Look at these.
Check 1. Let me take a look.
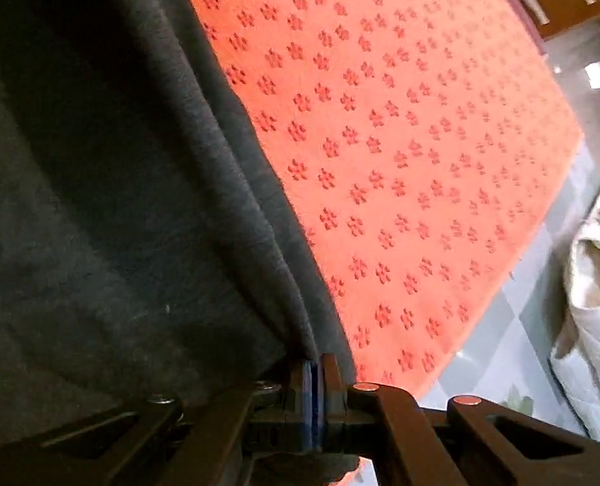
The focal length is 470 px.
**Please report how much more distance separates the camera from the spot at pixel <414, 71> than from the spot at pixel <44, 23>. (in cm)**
15.9 centimetres

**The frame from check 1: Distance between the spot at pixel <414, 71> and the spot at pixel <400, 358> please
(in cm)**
19.4 centimetres

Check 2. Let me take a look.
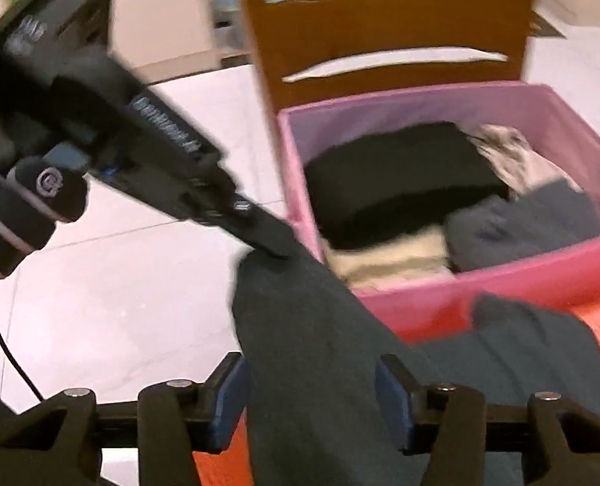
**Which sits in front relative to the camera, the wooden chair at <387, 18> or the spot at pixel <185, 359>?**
the wooden chair at <387, 18>

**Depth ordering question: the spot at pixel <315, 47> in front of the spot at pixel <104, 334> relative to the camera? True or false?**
true

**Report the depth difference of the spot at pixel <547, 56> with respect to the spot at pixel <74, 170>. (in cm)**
157.0 centimetres

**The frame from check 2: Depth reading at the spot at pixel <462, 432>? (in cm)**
7.3 centimetres

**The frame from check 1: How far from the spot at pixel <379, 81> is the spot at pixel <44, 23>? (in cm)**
20.1 centimetres

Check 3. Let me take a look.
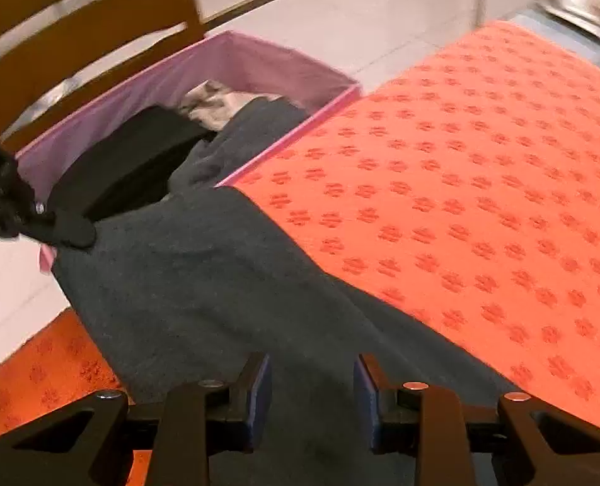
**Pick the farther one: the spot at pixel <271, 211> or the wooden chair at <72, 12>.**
the wooden chair at <72, 12>

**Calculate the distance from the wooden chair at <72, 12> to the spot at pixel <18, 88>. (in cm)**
13.1 centimetres

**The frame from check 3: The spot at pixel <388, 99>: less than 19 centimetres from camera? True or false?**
false

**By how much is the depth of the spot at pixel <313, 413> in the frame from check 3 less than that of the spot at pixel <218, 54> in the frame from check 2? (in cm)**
163.4 centimetres

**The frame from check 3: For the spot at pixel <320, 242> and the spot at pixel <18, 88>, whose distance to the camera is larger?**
the spot at pixel <18, 88>

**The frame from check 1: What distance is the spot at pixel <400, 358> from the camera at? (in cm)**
24.2 centimetres

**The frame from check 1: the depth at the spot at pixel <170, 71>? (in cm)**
13.7 centimetres

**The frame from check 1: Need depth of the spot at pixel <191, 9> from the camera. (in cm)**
18.7 centimetres

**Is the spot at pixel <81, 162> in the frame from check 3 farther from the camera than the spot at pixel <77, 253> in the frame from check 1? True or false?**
true

